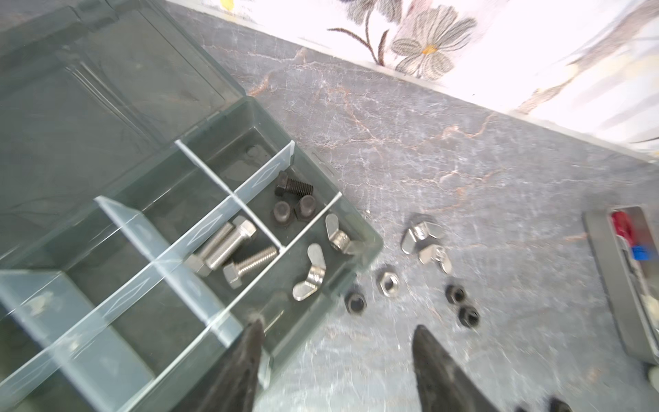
Camera view: the floral wallpaper seen at <534, 53> left or right of the gripper?
(A) right
(B) left
Answer: A
How far do I need to slide sideways to line up with the smoky-grey translucent plastic organizer box seen at <160, 217>?
(A) 17.3 centimeters right
(B) 17.3 centimeters left
Answer: B
For alignment with the floral wallpaper seen at <534, 53>, how much vertical motion in the tool frame does the gripper need?
(A) 11.9 centimeters up
(B) 11.9 centimeters down
Answer: A
What forward distance along the tool axis separates the fingertips from the smoky-grey translucent plastic organizer box seen at <160, 217>?
(A) 29.9 centimeters
(B) 13.9 centimeters
Answer: B
